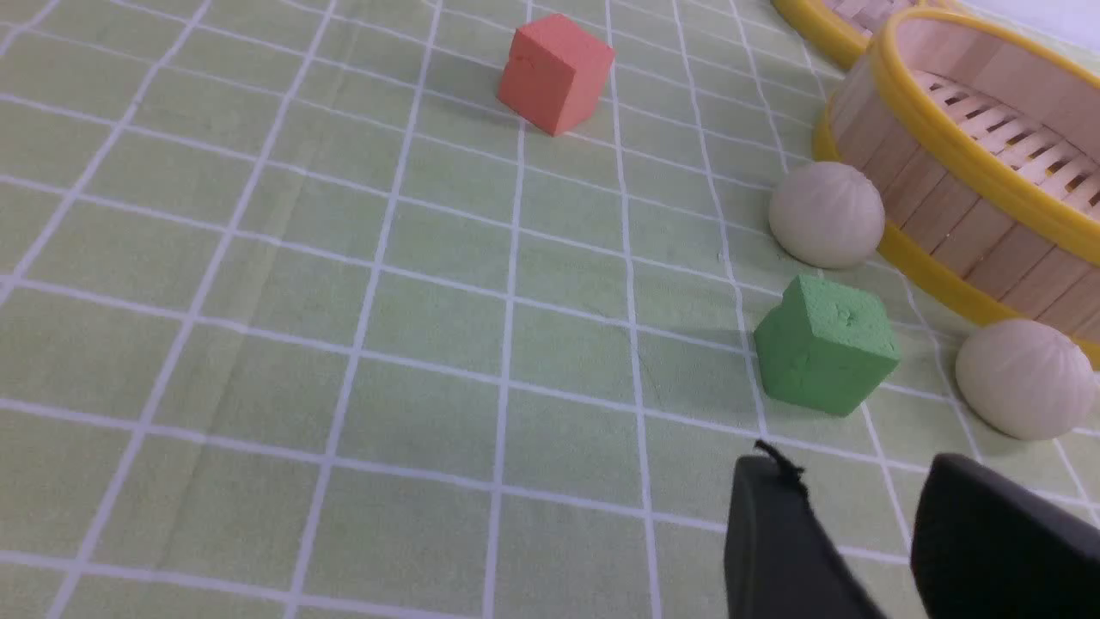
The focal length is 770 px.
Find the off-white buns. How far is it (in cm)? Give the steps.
Pixel: (825, 216)
Edge pixels: (826, 162), (826, 268)
Apparent span = 268 − 162 = 106 px
Real span ≈ 4.8 cm
Depth = focal length × real span / apparent span = 770 × 4.8 / 106 = 34.9 cm
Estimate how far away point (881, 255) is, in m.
0.382
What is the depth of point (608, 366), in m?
0.270
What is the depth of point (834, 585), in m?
0.085
